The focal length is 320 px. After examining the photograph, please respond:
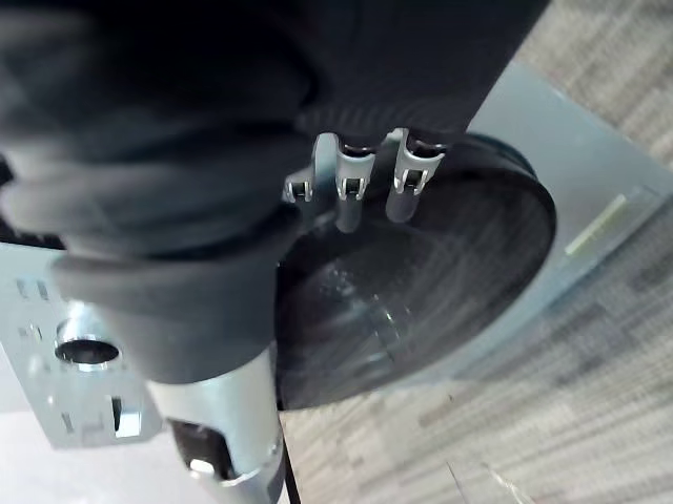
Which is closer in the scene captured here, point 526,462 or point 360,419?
point 526,462

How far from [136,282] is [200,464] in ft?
0.145

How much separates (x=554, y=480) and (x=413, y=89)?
0.732 metres

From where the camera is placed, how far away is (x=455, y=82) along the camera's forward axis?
0.068 metres

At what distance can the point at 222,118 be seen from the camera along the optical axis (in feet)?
0.145

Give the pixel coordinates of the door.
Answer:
(442, 274)

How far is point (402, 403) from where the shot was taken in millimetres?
845

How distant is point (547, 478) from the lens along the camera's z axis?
556 mm

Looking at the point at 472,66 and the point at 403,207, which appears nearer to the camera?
the point at 472,66

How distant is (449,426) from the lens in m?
0.725

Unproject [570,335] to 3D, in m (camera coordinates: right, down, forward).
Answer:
(0.400, 0.117, 0.528)

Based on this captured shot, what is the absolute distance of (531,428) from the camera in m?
0.580

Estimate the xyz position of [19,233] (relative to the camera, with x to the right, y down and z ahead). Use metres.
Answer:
(-0.159, -0.016, 0.163)

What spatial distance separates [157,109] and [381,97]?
46 millimetres

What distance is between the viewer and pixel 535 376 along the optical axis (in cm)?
57.2

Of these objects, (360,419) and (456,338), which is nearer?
(456,338)

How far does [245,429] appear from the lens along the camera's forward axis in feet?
0.223

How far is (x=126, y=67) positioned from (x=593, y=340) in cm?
65.6
